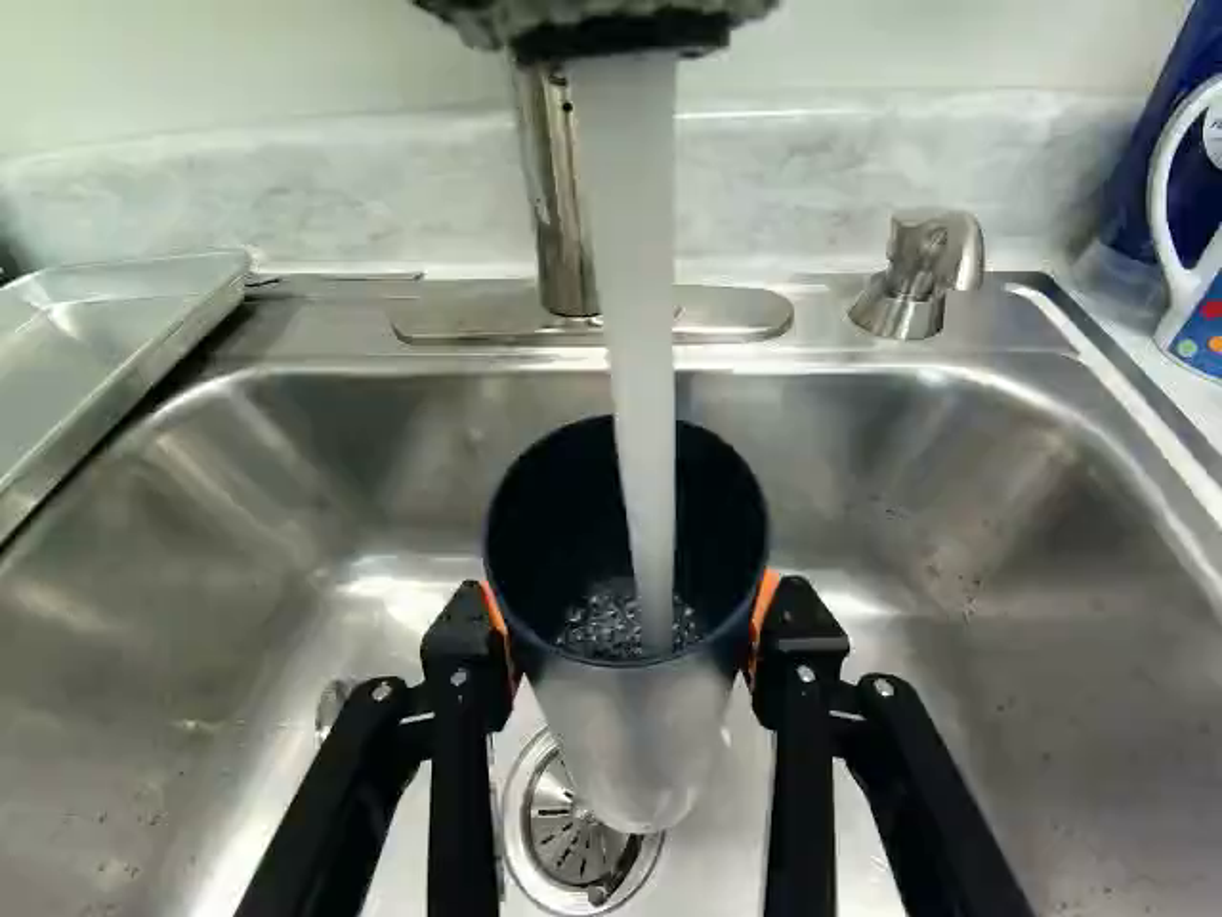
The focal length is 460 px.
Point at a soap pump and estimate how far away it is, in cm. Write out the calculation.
Location: (917, 279)
Edge pixels: (894, 339), (954, 211)
Apparent span = √((954 − 894)² + (339 − 211)²) = 141 px
Real span ≈ 7.6 cm
Distance from the camera = focal length × real span / apparent span = 460 × 7.6 / 141 = 24.8 cm
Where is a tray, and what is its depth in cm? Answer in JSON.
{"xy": [115, 325], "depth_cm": 34.0}
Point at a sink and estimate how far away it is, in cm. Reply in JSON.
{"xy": [153, 633], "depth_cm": 26.2}
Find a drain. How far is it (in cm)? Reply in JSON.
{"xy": [569, 835], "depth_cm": 30.6}
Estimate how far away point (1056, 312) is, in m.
0.28
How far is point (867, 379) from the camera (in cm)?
26.1
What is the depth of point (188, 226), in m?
0.34
